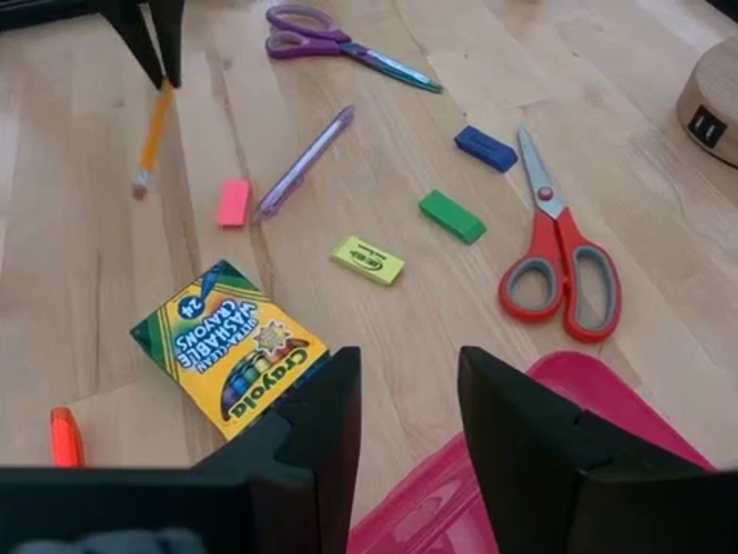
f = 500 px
Depth of the point at (485, 99) from the viewer, in centimetres?
Answer:
roughly 43.3 cm
Of the point at (185, 425) and the point at (351, 431), which has the smaller depth?
Answer:
the point at (351, 431)
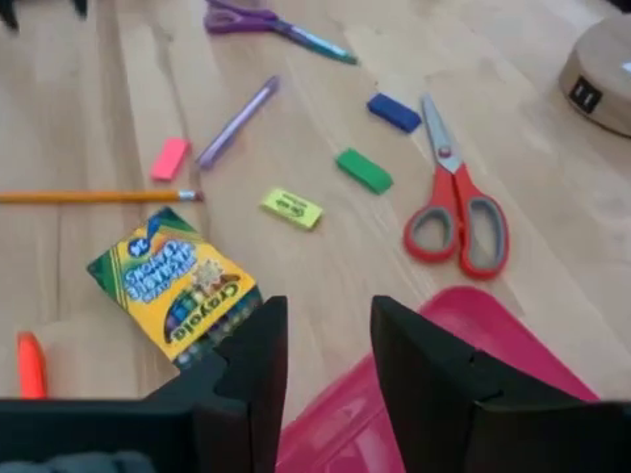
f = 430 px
Depth of the point at (593, 172) from the viewer, in centimetres?
Answer:
roughly 36.3 cm
Of the point at (324, 430) and the point at (337, 22), which has the smaller depth?
Answer:
the point at (324, 430)
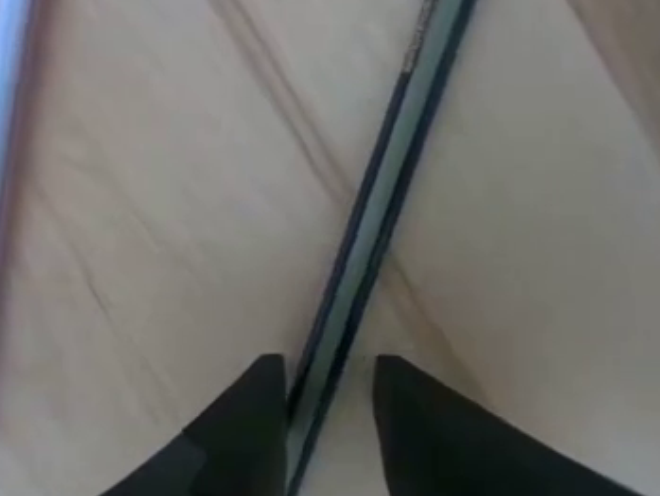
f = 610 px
Depth of the point at (150, 370) from the viewer, in centimetres?
Answer:
roughly 10.8 cm
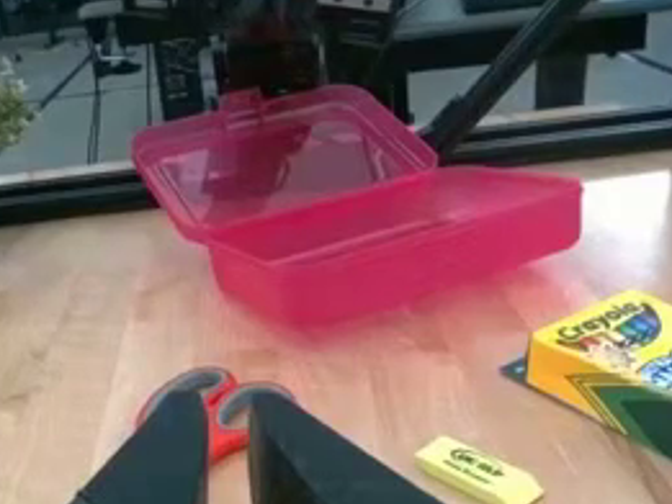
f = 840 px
Depth of the point at (19, 104) from the viewer, in centimetres?
Answer:
roughly 64.9 cm
